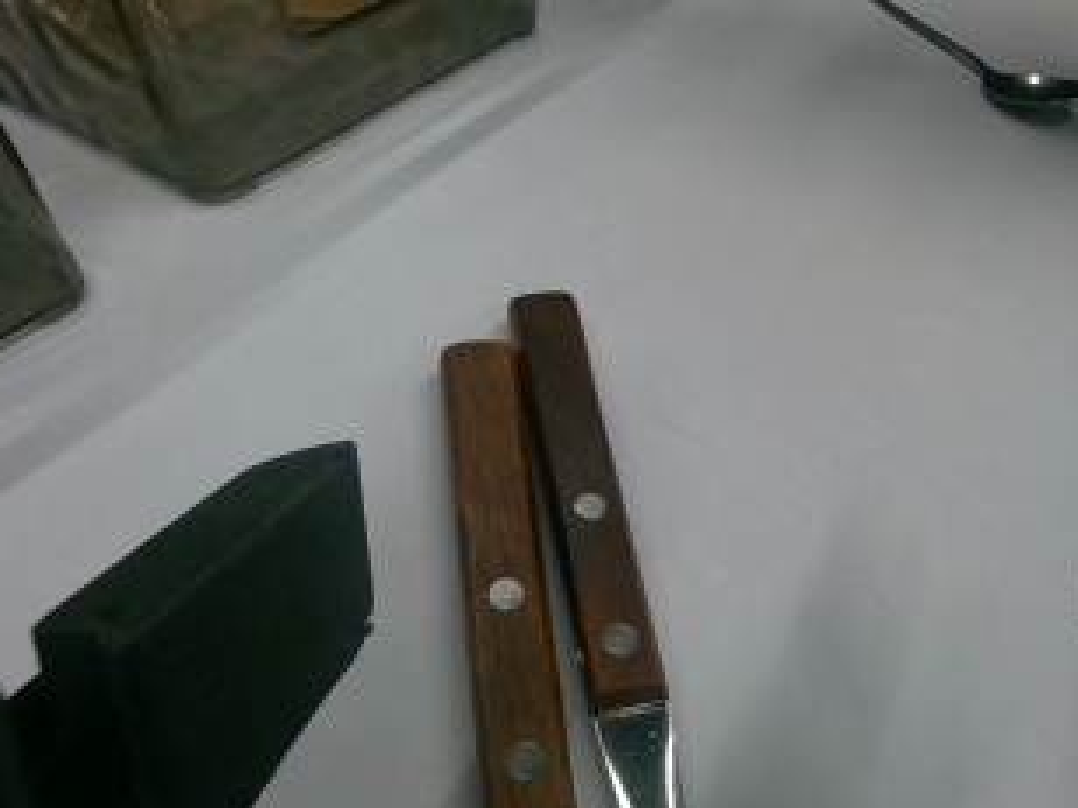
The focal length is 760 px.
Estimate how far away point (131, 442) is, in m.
0.149
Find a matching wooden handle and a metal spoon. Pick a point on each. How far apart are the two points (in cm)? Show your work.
Matching wooden handle: at (505, 599), depth ≈ 12.7 cm
Metal spoon: at (1027, 92), depth ≈ 29.0 cm
Gap in the image plane ≈ 23.0 cm
Depth gap = 29.0 − 12.7 = 16.3 cm
Distance = √(gap in the image plane² + depth gap²) = √(23.0² + 16.3²) = 28.2 cm
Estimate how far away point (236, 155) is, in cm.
19.3
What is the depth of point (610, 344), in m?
0.184
